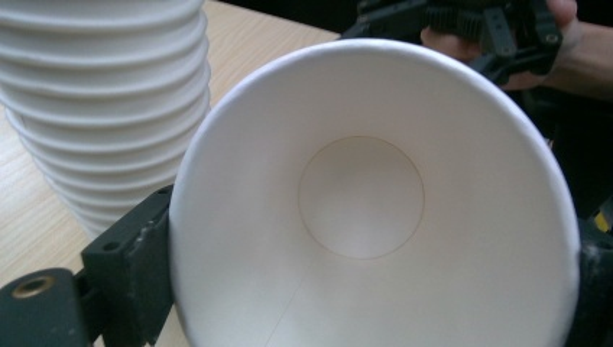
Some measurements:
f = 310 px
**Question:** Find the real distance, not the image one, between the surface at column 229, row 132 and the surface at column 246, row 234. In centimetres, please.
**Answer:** ~3.0 cm

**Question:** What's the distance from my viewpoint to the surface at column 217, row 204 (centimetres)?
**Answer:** 7.8 cm, roughly.

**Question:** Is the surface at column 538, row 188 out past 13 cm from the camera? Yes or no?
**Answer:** no

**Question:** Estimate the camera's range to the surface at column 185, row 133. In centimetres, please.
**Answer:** Close to 15.3 cm.

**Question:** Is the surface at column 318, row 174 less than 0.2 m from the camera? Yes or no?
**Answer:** yes

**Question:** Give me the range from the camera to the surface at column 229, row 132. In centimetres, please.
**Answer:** About 7.2 cm from the camera.

